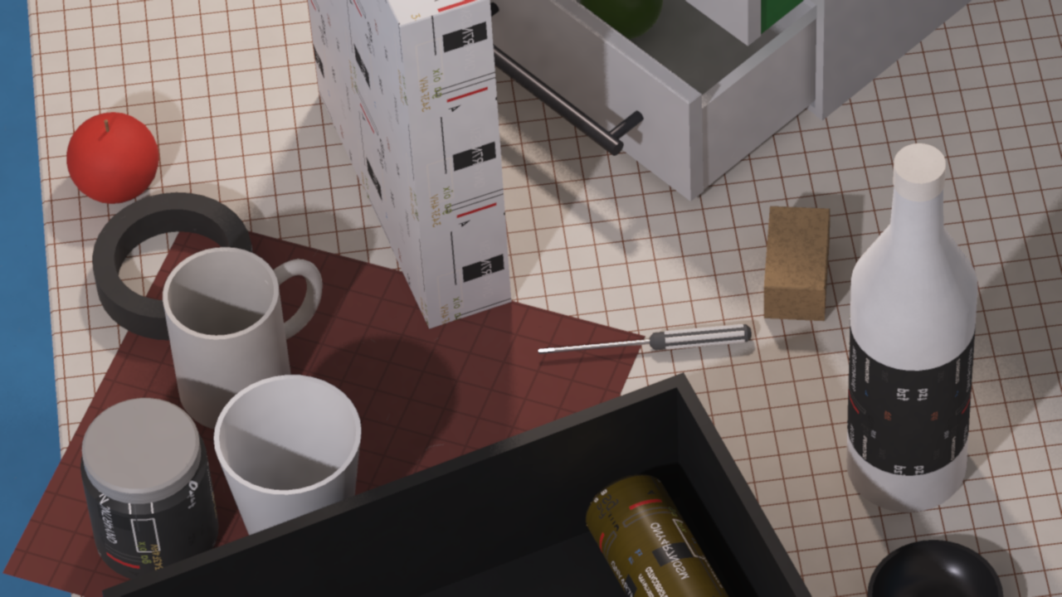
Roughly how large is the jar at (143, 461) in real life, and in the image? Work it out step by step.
Physical span: about 10.7 cm
Edge pixels: (130, 399), (165, 566)
Span in the image = sqrt((165 - 130)^2 + (566 - 399)^2) = 171 px
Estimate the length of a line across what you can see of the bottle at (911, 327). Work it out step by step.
Physical span: about 7.5 cm
Edge pixels: (849, 325), (974, 330)
Span in the image = sqrt((974 - 849)^2 + (330 - 325)^2) = 125 px
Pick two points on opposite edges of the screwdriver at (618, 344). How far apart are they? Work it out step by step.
Physical span: about 13.8 cm
Edge pixels: (538, 352), (751, 332)
Span in the image = sqrt((751 - 538)^2 + (352 - 332)^2) = 214 px
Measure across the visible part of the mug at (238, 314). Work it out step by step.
Physical span: about 10.3 cm
Edge pixels: (222, 411), (249, 252)
Span in the image = sqrt((249 - 222)^2 + (411 - 252)^2) = 161 px
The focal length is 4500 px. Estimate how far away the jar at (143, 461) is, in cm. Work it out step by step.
Distance from the camera = focal length * physical span / span in the image = 4500 * 10.7 / 171 = 281.6 cm
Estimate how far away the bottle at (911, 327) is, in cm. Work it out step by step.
Distance from the camera = focal length * physical span / span in the image = 4500 * 7.5 / 125 = 270.0 cm
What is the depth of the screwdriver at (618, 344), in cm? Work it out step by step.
Distance from the camera = focal length * physical span / span in the image = 4500 * 13.8 / 214 = 290.2 cm
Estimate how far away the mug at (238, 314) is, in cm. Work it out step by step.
Distance from the camera = focal length * physical span / span in the image = 4500 * 10.3 / 161 = 287.9 cm
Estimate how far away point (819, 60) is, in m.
2.980
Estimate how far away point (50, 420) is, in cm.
379.1
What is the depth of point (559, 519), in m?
2.803
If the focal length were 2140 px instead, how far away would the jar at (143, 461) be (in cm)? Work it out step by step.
Distance from the camera = focal length * physical span / span in the image = 2140 * 10.7 / 171 = 133.9 cm
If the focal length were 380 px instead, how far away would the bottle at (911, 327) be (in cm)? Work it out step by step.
Distance from the camera = focal length * physical span / span in the image = 380 * 7.5 / 125 = 22.8 cm
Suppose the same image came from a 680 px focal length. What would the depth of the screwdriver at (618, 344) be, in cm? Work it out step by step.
Distance from the camera = focal length * physical span / span in the image = 680 * 13.8 / 214 = 43.9 cm
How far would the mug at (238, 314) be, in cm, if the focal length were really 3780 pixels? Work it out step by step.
Distance from the camera = focal length * physical span / span in the image = 3780 * 10.3 / 161 = 241.8 cm
